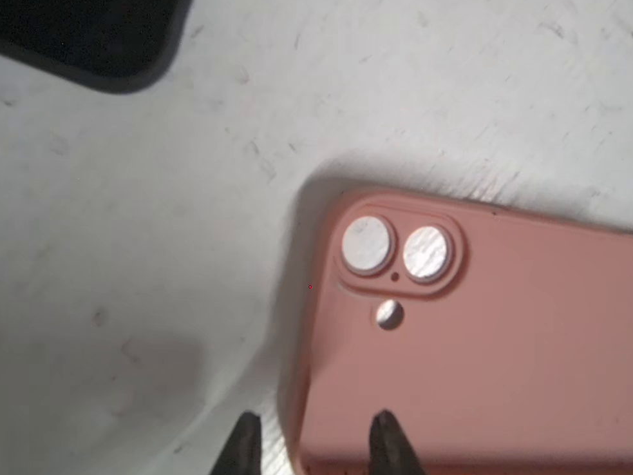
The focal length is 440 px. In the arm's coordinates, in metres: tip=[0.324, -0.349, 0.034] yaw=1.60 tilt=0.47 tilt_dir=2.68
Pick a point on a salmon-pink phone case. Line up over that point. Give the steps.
Salmon-pink phone case: at (556, 369)
Going straight down, the gripper lands at: (294, 392)
Gap right in the picture ≈ 0.081 m
Gap up in the picture ≈ -0.004 m
Picture right, in the arm's axes = (cos(yaw), sin(yaw)) = (cos(1.60), sin(1.60)) = (-0.029, 1.000)
Picture up, in the arm's axes = (-sin(yaw), cos(yaw)) = (-1.000, -0.029)
Move = gap right × picture right + gap up × picture up = 0.081 × (-0.029, 1.000) + (-0.004) × (-1.000, -0.029) = (0.002, 0.081) m
New position = tip + move = (0.324, -0.349) + (0.002, 0.081) = (0.326, -0.268) m
Length of the move = √(0.002² + 0.081²) = 0.081 m
Already lined up (within 0.02 m)? 0.081 ≥ 0.02, so no
